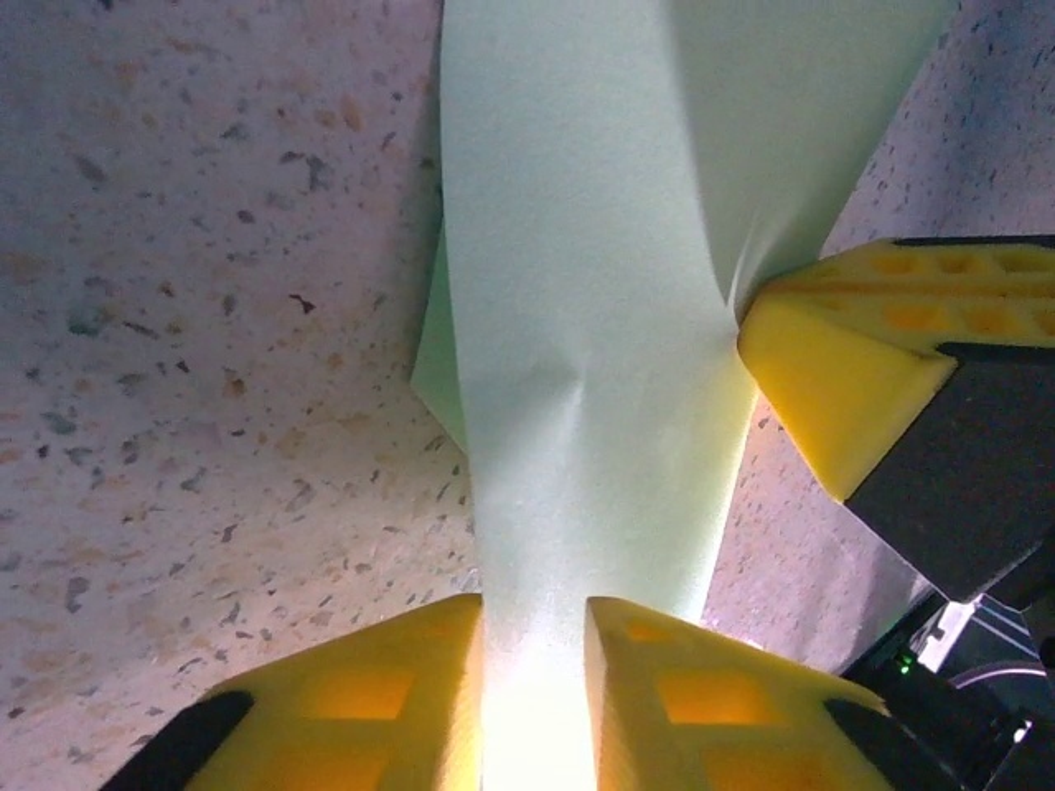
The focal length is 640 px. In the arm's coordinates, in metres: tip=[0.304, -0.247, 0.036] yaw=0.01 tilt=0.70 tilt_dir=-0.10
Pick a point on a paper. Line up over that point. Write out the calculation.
Paper: pixel (650, 155)
Spot straight below the gripper: (442, 536)
Gap right in the image ≈ 0.042 m
Gap up in the image ≈ 0.058 m
Image right, in the arm's axes = (cos(yaw), sin(yaw)) = (cos(0.01), sin(0.01)) = (1.000, 0.010)
Image up, in the arm's axes = (-sin(yaw), cos(yaw)) = (-0.010, 1.000)
Move = gap right * image right + gap up * image up = 0.042 * (1.000, 0.010) + 0.058 * (-0.010, 1.000) = (0.041, 0.058) m
New position = tip + move = (0.304, -0.247) + (0.041, 0.058) = (0.345, -0.189) m
Distance to move = sqrt(0.041^2 + 0.058^2) = 0.071 m
Lined up before the move (within 0.02 m)? 0.071 >= 0.02, so no
